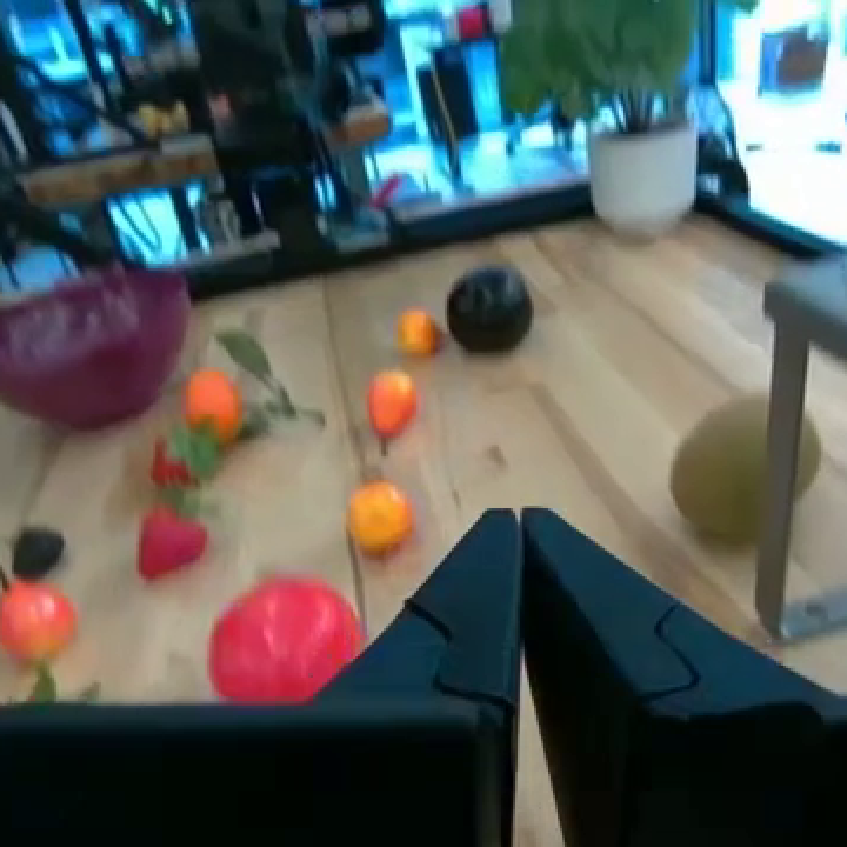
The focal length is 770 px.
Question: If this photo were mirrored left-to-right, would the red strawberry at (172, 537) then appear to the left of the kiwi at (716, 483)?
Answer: No

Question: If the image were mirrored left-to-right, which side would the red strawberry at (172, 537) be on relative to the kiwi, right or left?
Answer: Right

